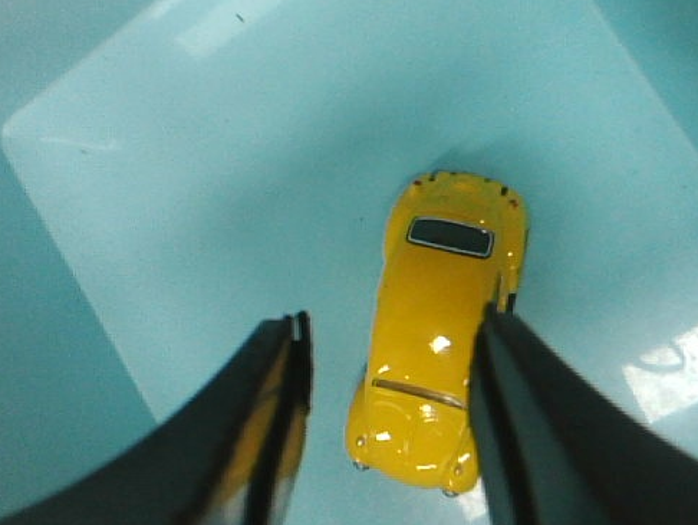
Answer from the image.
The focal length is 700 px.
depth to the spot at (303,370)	12.1 centimeters
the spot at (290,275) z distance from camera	26.0 centimeters
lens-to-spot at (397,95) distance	24.4 centimeters
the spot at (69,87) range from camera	27.7 centimeters
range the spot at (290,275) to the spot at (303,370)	14.1 centimeters
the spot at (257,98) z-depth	25.8 centimeters
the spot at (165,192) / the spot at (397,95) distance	9.6 centimeters
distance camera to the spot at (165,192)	27.1 centimeters
